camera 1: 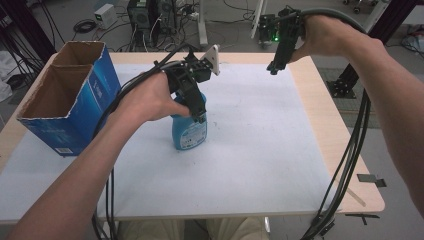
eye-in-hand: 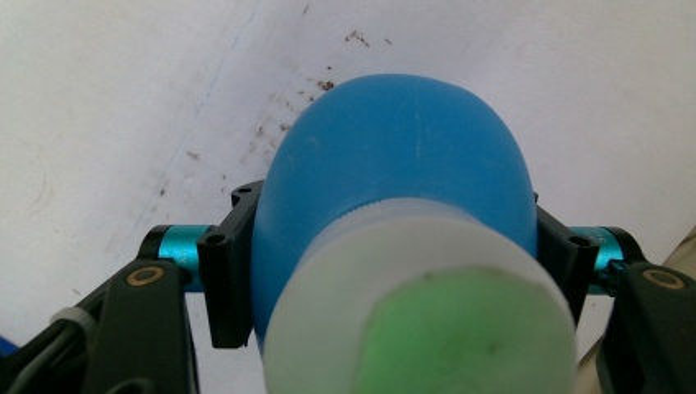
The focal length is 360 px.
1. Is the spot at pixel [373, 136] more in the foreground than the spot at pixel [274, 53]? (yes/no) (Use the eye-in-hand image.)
yes
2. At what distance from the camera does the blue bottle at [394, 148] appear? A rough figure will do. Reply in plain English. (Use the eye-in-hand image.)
The depth is 0.08 meters.
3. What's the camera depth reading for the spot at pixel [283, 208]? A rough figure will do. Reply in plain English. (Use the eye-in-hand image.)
That's 0.08 meters.
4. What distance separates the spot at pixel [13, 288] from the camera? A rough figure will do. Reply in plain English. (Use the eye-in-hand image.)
Maybe 0.24 meters.
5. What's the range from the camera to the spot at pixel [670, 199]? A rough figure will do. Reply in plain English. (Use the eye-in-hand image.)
I'd say 0.22 meters.
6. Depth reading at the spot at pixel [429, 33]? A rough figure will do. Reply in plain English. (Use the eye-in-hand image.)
Close to 0.21 meters.
